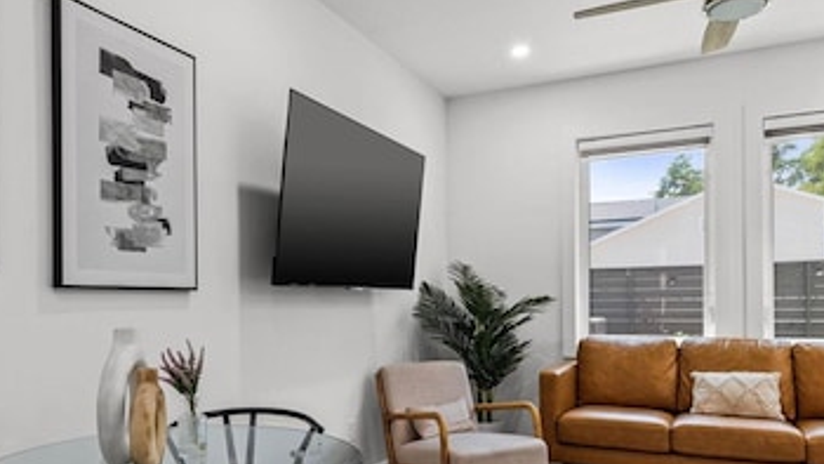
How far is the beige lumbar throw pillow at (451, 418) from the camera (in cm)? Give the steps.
Endpoints: (412, 426), (471, 412)
True size: about 37.6 cm
Size in pixels = sqrt((471 - 412)^2 + (426 - 412)^2) = 61 px
Focal length: about 640 px
Distance from the camera = focal length * true size / size in pixels = 640 * 37.6 / 61 = 394.5 cm
